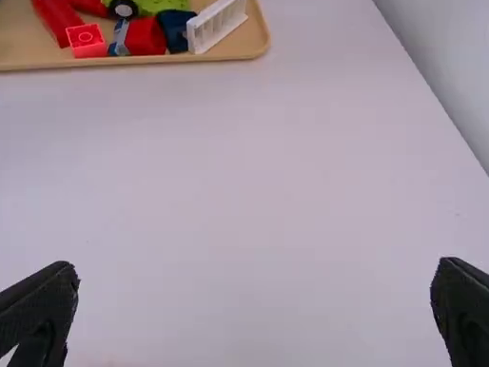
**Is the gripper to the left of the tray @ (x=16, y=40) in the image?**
Nope.

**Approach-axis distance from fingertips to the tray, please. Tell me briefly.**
Something like 0.321 m.

